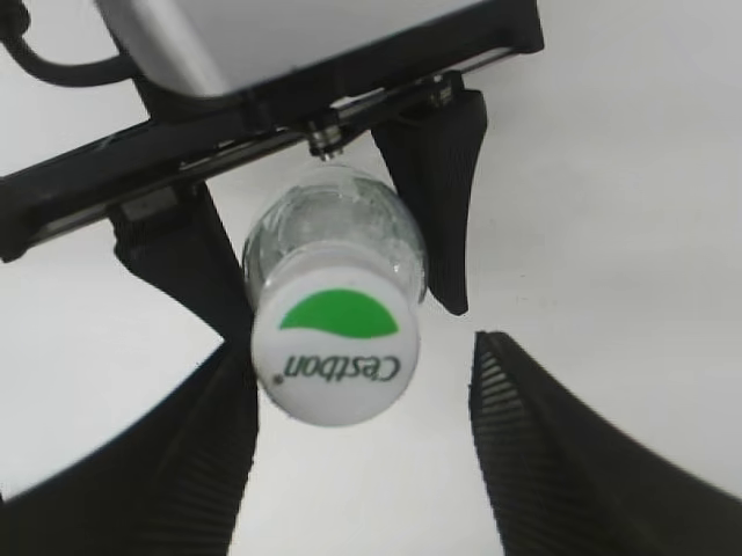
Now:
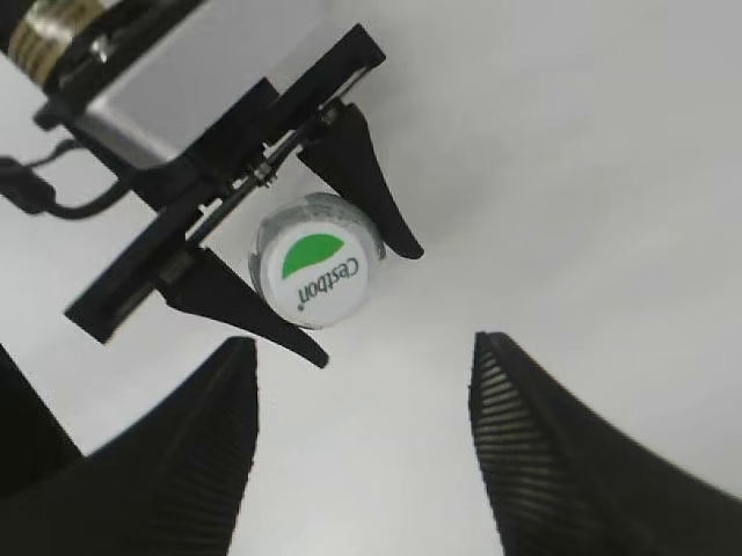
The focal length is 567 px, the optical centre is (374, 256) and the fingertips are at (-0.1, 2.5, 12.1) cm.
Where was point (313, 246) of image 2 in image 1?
[347, 309]
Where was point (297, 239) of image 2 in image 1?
[331, 287]
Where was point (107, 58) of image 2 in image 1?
out of view
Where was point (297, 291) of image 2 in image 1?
[288, 355]
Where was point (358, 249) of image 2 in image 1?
[412, 346]
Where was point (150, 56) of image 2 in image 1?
out of view
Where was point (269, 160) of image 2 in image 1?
[340, 119]
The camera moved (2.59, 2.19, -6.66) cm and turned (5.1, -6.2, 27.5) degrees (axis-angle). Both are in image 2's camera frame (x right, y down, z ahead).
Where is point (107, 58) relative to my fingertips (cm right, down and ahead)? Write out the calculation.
Match in image 1: out of view, so can't triangulate
Depth ≈ 13.6 cm
Right of the camera = (x - centre x) · depth / focal length = (107 - 374) · 13.6 / 567 = -6.4 cm
Down from the camera = (y - centre y) · depth / focal length = (58 - 256) · 13.6 / 567 = -4.7 cm
Offset = (right, down, depth) - fingertips = (-6.4, -4.7, 13.6) - (-0.1, 2.5, 12.1) = (-6.3, -7.2, 1.5) cm
Would the fingertips close on that exact spot? no
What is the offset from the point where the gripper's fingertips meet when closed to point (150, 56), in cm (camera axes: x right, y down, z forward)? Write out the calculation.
Match in image 1: out of view, so can't triangulate
Depth ≈ 13.1 cm
Right of the camera = (x - centre x) · depth / focal length = (150 - 374) · 13.1 / 567 = -5.2 cm
Down from the camera = (y - centre y) · depth / focal length = (56 - 256) · 13.1 / 567 = -4.6 cm
Offset = (right, down, depth) - fingertips = (-5.2, -4.6, 13.1) - (-0.1, 2.5, 12.1) = (-5.1, -7.1, 1.0) cm
Would the fingertips close on that exact spot? no
